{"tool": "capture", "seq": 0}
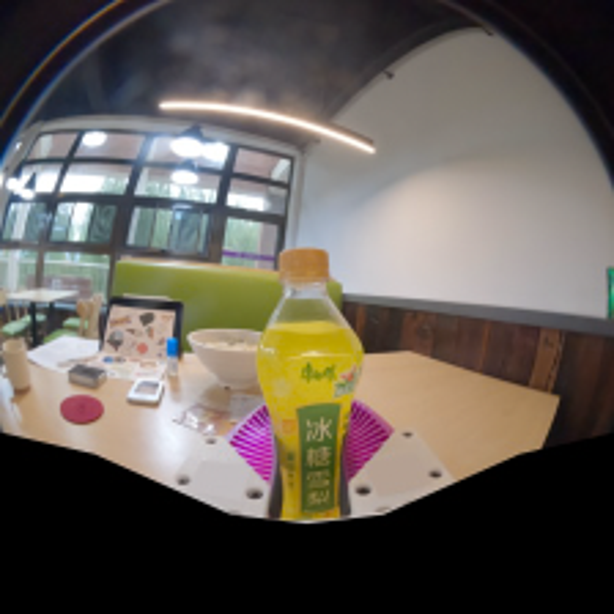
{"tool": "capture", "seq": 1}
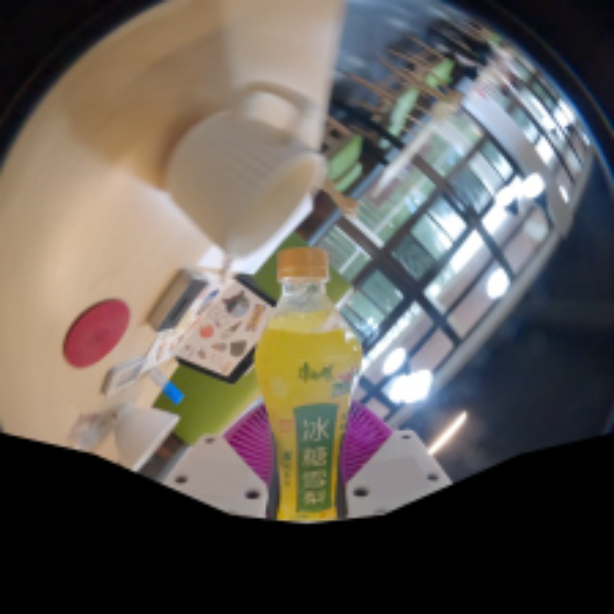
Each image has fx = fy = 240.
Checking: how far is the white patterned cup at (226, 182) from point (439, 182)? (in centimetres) 334 centimetres
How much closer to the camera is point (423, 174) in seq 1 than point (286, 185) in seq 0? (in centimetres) 57 centimetres
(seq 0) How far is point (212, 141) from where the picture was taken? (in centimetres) 250 centimetres
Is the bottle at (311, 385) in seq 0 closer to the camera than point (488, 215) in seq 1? yes
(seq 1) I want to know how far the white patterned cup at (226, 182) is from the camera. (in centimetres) 10 centimetres
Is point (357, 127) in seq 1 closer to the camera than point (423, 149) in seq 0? no
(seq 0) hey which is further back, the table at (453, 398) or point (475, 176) point (475, 176)
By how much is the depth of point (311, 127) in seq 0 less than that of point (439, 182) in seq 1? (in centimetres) 148 centimetres
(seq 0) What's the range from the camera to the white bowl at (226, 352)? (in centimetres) 37 centimetres
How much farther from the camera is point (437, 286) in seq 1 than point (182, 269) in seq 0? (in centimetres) 176 centimetres
